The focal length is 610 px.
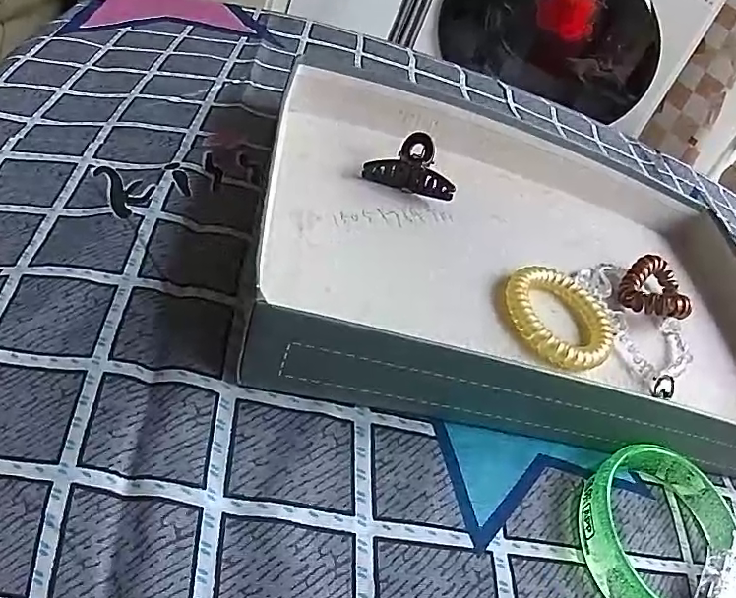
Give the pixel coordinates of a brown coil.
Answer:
(652, 282)

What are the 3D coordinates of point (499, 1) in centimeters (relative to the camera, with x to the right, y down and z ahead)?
(27.3, -66.4, 119.2)

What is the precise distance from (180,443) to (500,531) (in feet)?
0.329

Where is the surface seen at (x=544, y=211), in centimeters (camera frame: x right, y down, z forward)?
(10.0, -5.3, 33.9)

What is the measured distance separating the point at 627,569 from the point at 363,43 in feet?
1.426

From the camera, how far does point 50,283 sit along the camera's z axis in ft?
0.635

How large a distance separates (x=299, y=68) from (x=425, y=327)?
0.177 m

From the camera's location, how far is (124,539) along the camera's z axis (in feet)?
0.450

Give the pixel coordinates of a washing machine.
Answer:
(556,17)

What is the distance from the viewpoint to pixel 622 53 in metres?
1.227

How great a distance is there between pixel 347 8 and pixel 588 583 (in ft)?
4.434

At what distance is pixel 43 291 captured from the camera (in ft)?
0.624

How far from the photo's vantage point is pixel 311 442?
17.7 cm

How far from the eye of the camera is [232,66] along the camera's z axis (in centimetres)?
37.3

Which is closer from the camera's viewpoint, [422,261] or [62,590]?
[62,590]

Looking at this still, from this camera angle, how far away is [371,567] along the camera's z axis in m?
0.153

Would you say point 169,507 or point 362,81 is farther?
point 362,81

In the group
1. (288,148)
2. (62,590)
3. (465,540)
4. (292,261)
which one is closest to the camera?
(62,590)

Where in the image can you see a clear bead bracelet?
(644, 352)

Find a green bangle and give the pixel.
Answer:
(594, 539)

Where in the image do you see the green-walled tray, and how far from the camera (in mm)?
(516,396), 189 mm

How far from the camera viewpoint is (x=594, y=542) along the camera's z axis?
0.174 meters

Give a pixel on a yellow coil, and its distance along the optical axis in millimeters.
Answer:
[556, 318], 261 millimeters
